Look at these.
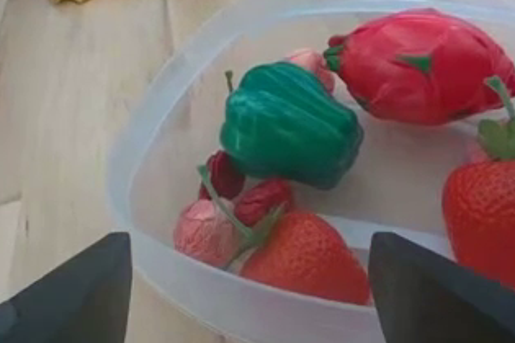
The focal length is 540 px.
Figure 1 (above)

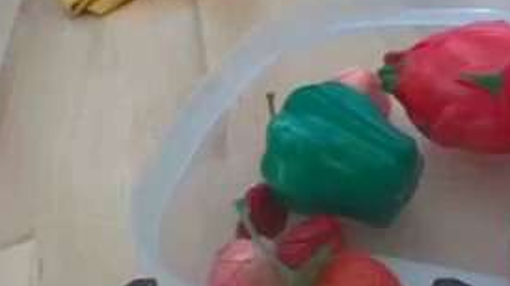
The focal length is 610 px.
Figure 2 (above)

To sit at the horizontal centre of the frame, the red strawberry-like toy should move left.
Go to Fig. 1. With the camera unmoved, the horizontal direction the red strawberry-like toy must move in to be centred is left.
